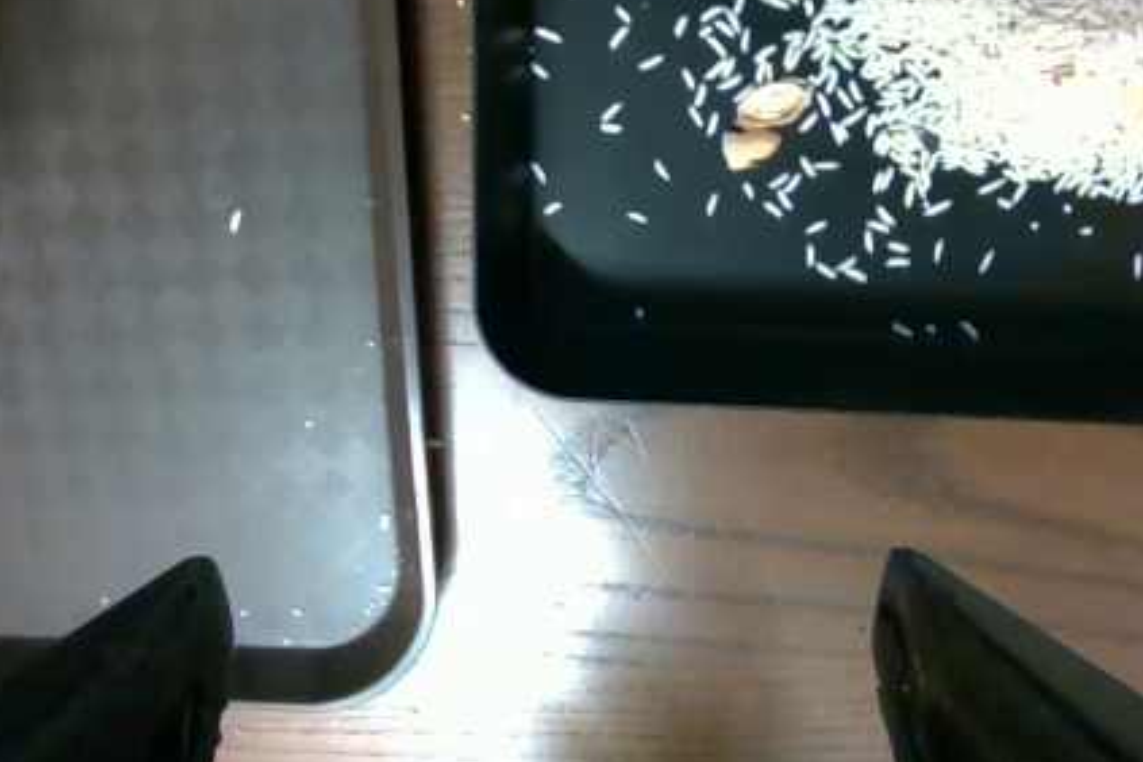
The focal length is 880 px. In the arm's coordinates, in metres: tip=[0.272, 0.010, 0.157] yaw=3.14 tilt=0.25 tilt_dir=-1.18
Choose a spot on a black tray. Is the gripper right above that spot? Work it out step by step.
Black tray: at (679, 309)
Spot straight below the gripper: (593, 314)
Error right in the picture ~ 0.025 m
Error up in the picture ~ 0.003 m
Picture right, in the arm's axes = (cos(yaw), sin(yaw)) = (cos(3.14), sin(3.14)) = (-1.000, 0.002)
Picture up, in the arm's axes = (-sin(yaw), cos(yaw)) = (-0.002, -1.000)
Move = error right * picture right + error up * picture up = 0.025 * (-1.000, 0.002) + 0.003 * (-0.002, -1.000) = (-0.025, -0.003) m
New position = tip + move = (0.272, 0.010) + (-0.025, -0.003) = (0.247, 0.007) m
Distance to move = sqrt((-0.025)**2 + (-0.003)**2) = 0.025 m
Lined up (within 0.02 m)? 0.025 >= 0.02, so no
